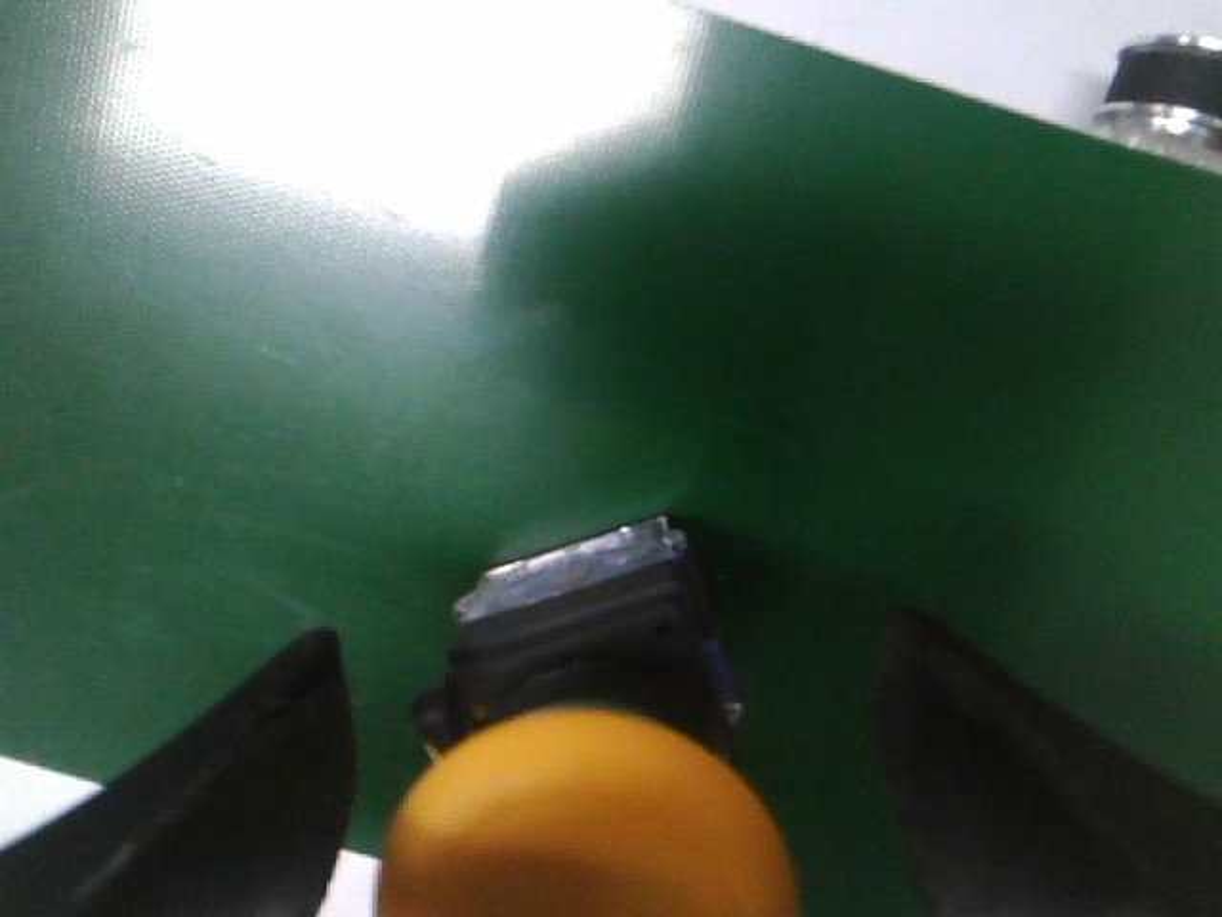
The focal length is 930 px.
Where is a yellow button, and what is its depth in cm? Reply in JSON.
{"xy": [566, 812], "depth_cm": 8.6}
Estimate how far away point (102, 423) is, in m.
0.143
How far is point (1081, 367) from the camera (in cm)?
14.6
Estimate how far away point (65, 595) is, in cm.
14.9
